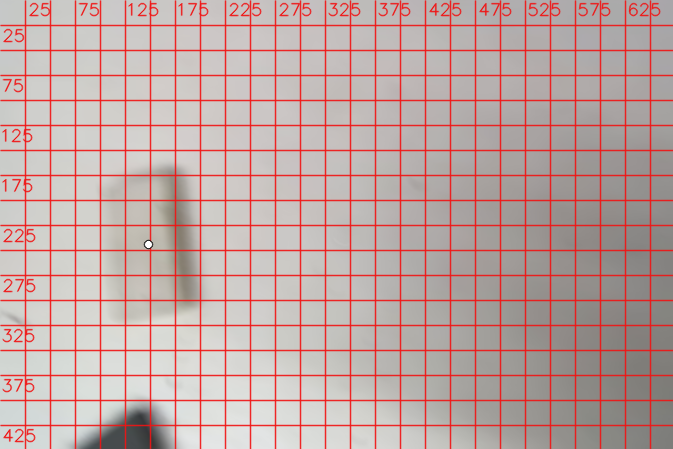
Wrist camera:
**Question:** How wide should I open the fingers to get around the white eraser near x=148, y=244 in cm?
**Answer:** 2.8

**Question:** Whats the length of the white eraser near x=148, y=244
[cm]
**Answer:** 4.6

